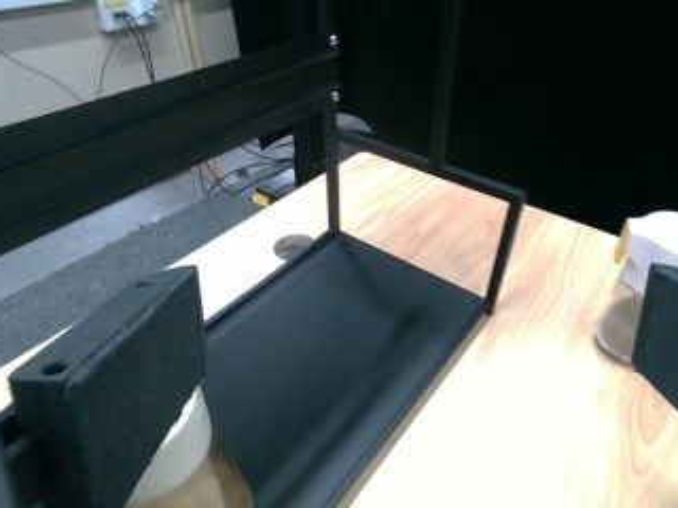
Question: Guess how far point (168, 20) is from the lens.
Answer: 145 cm

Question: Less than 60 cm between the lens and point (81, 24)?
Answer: no

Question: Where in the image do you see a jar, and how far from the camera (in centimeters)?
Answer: (179, 454), 21 cm

